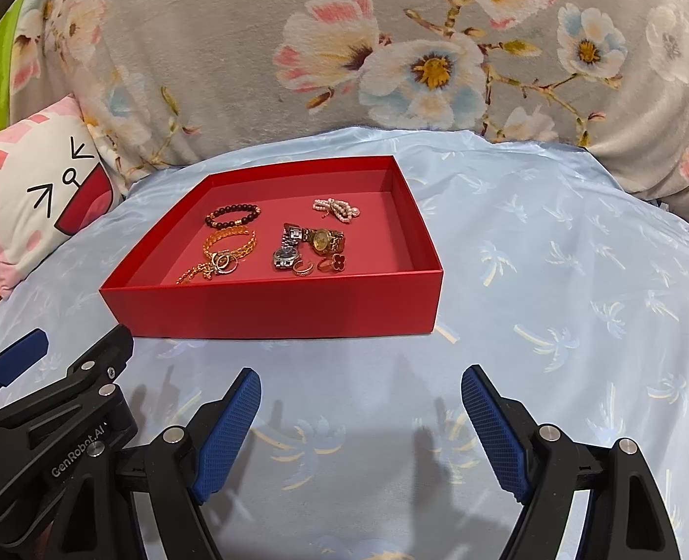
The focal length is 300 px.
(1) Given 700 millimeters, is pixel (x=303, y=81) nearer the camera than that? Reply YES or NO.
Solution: YES
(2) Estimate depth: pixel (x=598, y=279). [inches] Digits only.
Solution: 8.6
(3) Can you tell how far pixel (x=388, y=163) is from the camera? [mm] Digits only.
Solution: 351
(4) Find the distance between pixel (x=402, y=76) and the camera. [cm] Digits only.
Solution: 42.1
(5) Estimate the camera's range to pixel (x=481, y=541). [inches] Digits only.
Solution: 3.4
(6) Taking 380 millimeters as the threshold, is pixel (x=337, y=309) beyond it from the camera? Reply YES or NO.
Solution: NO
